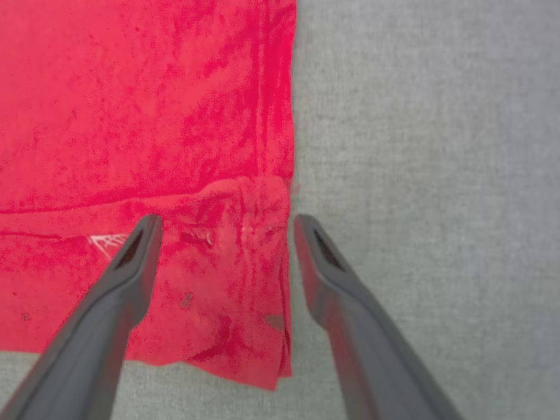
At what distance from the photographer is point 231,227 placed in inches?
5.79

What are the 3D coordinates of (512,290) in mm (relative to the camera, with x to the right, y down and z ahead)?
(98, 34, 159)

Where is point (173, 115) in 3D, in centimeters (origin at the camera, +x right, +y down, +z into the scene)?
(-5.0, -4.5, 15.1)

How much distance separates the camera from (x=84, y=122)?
14.9 centimetres

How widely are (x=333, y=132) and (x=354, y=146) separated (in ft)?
0.04

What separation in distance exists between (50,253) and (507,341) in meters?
0.21

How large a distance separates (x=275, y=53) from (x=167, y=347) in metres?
0.14

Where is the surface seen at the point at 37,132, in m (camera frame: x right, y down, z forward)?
(-0.119, -0.038, 0.146)

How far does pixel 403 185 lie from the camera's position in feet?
0.52

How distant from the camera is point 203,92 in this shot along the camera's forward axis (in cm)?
15.2

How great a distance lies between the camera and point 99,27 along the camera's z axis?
15.3cm

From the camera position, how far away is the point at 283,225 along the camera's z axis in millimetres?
149

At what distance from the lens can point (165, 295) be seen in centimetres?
14.5

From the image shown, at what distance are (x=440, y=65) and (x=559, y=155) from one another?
0.07 meters

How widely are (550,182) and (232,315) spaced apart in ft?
0.50

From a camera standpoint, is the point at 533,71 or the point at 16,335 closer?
the point at 16,335

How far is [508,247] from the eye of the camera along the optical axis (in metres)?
0.16

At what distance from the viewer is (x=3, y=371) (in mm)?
140

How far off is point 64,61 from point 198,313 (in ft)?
0.46
